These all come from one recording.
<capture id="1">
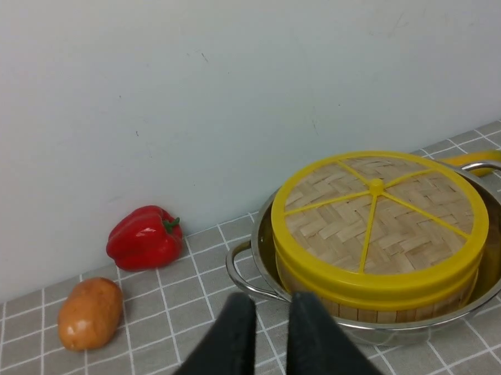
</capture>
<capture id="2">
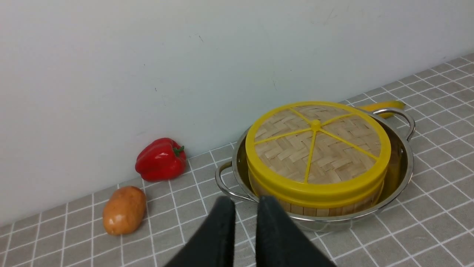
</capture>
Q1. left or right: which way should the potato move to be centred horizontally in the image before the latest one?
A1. Right.

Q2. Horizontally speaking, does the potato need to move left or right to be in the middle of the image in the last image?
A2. Right.

